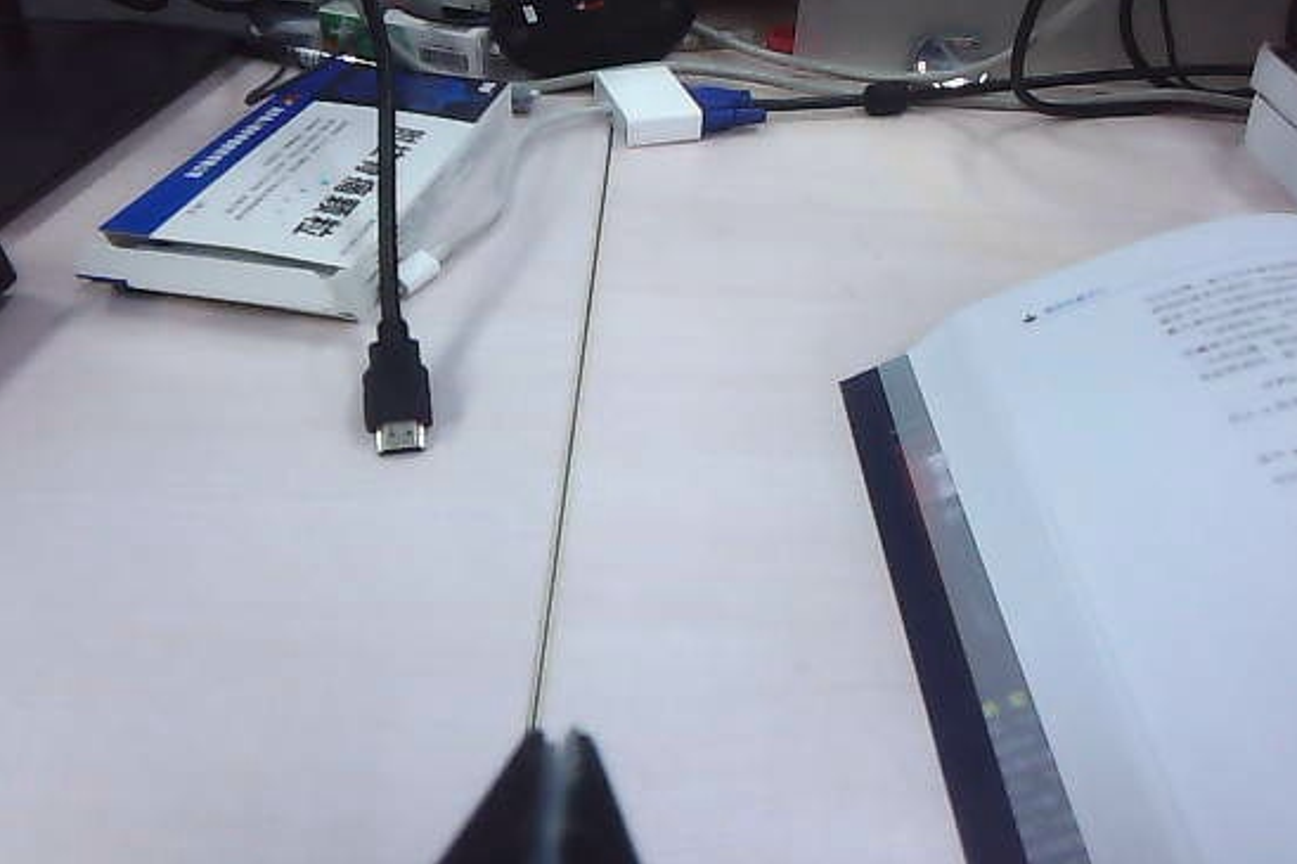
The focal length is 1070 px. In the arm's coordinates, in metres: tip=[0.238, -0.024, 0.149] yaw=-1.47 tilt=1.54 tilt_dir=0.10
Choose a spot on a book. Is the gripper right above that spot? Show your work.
Book: pixel (1186, 481)
Going straight down, the gripper lands: below the picture
Gap right in the picture ~ 0.139 m
Gap up in the picture ~ 0.151 m
Picture right, in the arm's axes = (cos(yaw), sin(yaw)) = (cos(-1.47), sin(-1.47)) = (0.101, -0.995)
Picture up, in the arm's axes = (-sin(yaw), cos(yaw)) = (0.995, 0.101)
Move = gap right * picture right + gap up * picture up = 0.139 * (0.101, -0.995) + 0.151 * (0.995, 0.101) = (0.164, -0.123) m
Goal = tip + move = (0.238, -0.024) + (0.164, -0.123) = (0.402, -0.147) m
Length of the move = sqrt(0.164**2 + (-0.123)**2) = 0.205 m
Lined up (within 0.02 m)? 0.205 >= 0.02, so no
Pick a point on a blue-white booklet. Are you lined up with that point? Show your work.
Blue-white booklet: pixel (313, 195)
Going straight down, the gripper lands: below the picture
Gap right in the picture ~ -0.123 m
Gap up in the picture ~ 0.312 m
Picture right, in the arm's axes = (cos(yaw), sin(yaw)) = (cos(-1.47), sin(-1.47)) = (0.101, -0.995)
Picture up, in the arm's axes = (-sin(yaw), cos(yaw)) = (0.995, 0.101)
Move = gap right * picture right + gap up * picture up = -0.123 * (0.101, -0.995) + 0.312 * (0.995, 0.101) = (0.298, 0.154) m
Goal = tip + move = (0.238, -0.024) + (0.298, 0.154) = (0.536, 0.130) m
Length of the move = sqrt(0.298**2 + 0.154**2) = 0.335 m
Lined up (within 0.02 m)? 0.335 >= 0.02, so no
